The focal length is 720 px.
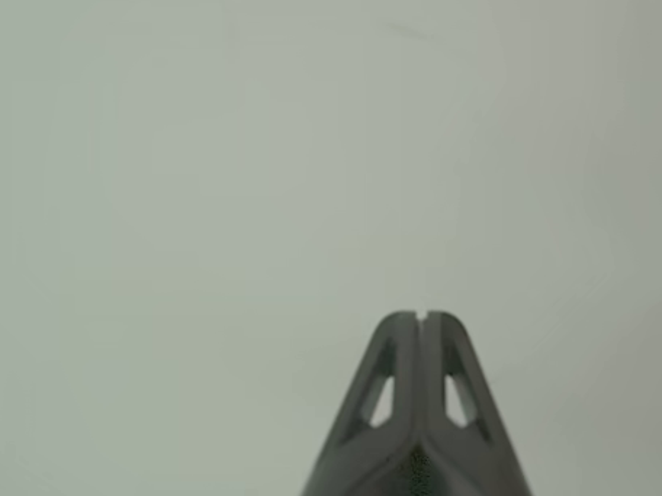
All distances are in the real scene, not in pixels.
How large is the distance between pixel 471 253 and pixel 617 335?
17.0 cm

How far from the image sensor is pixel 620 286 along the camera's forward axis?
61.7 centimetres

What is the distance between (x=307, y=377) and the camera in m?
0.68

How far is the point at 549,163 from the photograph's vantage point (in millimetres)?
572

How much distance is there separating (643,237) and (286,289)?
320mm

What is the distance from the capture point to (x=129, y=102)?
575 millimetres

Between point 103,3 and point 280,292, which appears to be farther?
point 280,292

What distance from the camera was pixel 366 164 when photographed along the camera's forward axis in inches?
22.94

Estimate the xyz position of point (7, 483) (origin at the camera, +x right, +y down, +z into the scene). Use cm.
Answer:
(-33.5, 24.6, 76.1)

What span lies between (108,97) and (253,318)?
219 millimetres

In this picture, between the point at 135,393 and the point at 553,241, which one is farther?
the point at 135,393

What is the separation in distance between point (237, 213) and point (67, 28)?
183mm

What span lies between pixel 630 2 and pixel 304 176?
0.29m

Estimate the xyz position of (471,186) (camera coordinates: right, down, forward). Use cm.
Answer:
(11.4, -5.1, 58.4)

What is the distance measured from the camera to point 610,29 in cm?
52.4

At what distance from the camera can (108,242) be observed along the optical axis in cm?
63.0

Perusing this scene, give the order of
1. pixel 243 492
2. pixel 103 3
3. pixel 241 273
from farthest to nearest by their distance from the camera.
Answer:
pixel 243 492 → pixel 241 273 → pixel 103 3

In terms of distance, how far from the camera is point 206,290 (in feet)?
2.12

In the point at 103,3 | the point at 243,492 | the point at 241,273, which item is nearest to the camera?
the point at 103,3

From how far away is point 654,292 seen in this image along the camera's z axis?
0.62 metres

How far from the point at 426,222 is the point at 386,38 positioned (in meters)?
0.15

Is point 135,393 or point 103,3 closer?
point 103,3

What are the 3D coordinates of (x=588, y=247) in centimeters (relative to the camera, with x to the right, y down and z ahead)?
(22.4, -0.1, 60.2)
